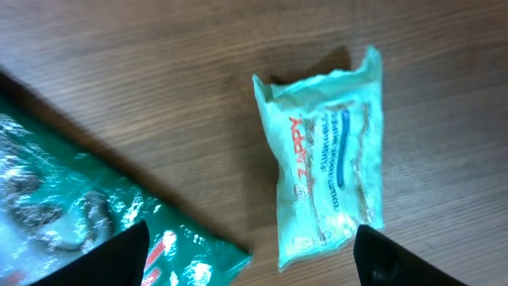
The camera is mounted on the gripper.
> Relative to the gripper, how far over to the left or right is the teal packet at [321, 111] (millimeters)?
For the teal packet at [321, 111]: 36mm to the right.
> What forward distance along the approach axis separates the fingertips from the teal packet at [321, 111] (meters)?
About 0.055m, forward only.
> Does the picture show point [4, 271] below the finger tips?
Yes.
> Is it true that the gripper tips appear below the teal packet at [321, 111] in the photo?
Yes.
